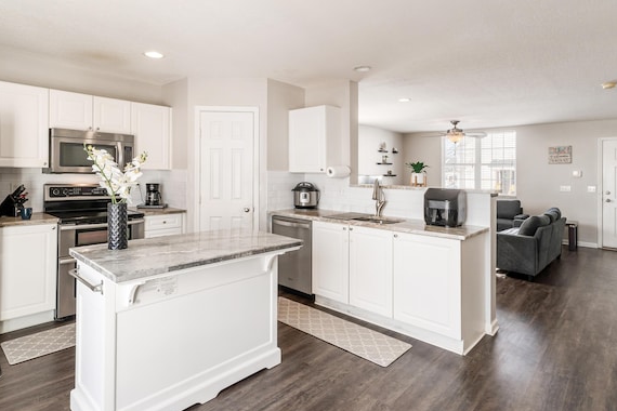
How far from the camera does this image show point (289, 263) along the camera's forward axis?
4197 millimetres

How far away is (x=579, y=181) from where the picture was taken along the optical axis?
7.31 metres

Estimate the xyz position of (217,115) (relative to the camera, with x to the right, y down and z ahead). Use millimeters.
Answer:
(-1030, -1015, 4231)

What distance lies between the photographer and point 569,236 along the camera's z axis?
7032mm

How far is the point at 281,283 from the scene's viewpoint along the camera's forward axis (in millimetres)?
4286

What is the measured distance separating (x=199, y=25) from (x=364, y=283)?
8.36 ft

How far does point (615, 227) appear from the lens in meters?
6.95

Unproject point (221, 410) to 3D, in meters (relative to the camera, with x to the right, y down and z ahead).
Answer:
(-0.50, 1.18, 2.13)

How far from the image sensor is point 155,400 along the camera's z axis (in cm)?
198

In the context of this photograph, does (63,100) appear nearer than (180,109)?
Yes

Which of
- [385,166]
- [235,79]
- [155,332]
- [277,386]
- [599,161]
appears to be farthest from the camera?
[385,166]

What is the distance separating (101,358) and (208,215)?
2.51m

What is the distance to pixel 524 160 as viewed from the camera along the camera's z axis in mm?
7949

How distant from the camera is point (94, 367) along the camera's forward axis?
73.8 inches

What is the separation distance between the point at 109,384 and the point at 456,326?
232 cm

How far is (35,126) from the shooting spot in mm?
3451

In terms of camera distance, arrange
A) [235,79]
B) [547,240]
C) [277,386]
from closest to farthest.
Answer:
1. [277,386]
2. [235,79]
3. [547,240]

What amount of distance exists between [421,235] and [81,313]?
2.37 m

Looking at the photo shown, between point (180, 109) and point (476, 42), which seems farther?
point (180, 109)

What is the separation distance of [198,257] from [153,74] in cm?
301

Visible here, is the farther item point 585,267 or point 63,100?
point 585,267

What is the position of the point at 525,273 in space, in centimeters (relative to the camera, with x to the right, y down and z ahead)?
(283, 88, 485)

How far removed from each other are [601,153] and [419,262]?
20.6 feet
